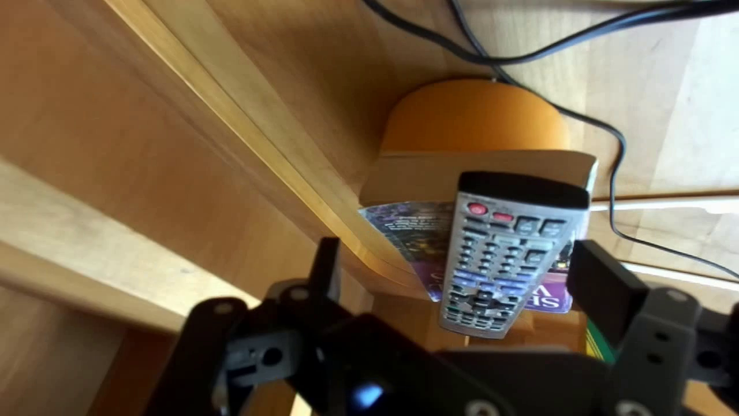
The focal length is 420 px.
Prompt: What's the camera's distance to the remote at pixel (508, 254)? I need it in mm. Tell me briefly.
Response: Somewhere near 204 millimeters.

Prompt: i need the depth for the book at pixel (552, 293)
I need it in mm. Tell me briefly.
Response: 285 millimeters, roughly.

Prompt: Figure out whether pixel (343, 140) or pixel (141, 289) is nearer the camera. Tell me briefly.
Response: The nearer one is pixel (141, 289).

Prompt: From where this photo was taken, how far away is pixel (30, 42)? I need it in mm. Tell me briefly.
Response: Its depth is about 226 millimeters.

Prompt: I need to know which of pixel (489, 378) and pixel (201, 119) is farther from the camera. Tell me briefly.
Response: Pixel (201, 119) lies farther out.

Prompt: What depth would a depth sensor at the camera report for pixel (592, 371)? I need it in mm. Tell me briefly.
Response: Maybe 89 millimeters.

